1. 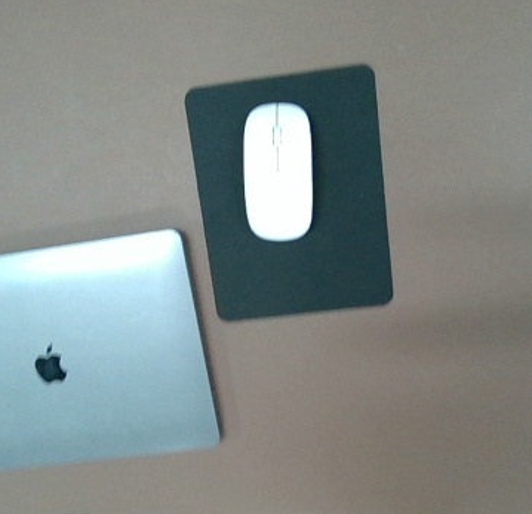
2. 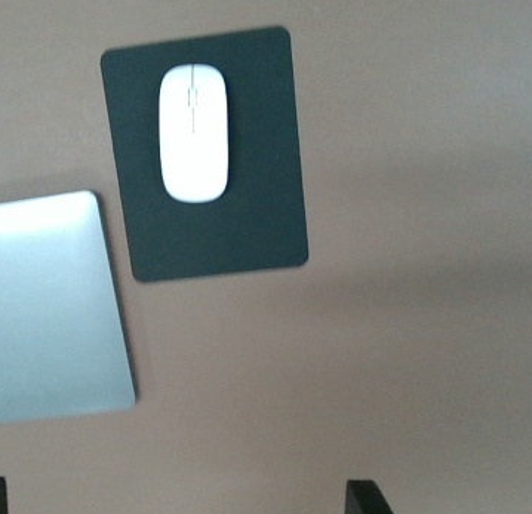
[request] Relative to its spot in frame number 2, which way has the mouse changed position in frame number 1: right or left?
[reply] right
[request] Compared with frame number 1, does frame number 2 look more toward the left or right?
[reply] right
